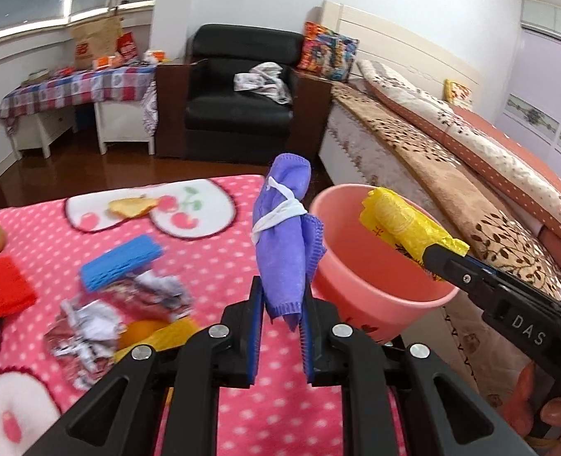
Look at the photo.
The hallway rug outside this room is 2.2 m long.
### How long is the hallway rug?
The hallway rug is 2.2 m long.

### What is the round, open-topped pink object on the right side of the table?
A pink tub or bucket

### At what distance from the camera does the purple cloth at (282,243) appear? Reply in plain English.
Around 12 cm.

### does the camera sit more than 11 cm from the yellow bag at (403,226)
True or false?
True.

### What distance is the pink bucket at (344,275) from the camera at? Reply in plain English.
Its depth is about 23 cm.

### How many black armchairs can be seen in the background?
There is one black armchair.

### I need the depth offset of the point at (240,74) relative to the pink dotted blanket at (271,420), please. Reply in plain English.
108 cm farther.

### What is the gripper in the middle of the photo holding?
A purple cloth item with a white tie

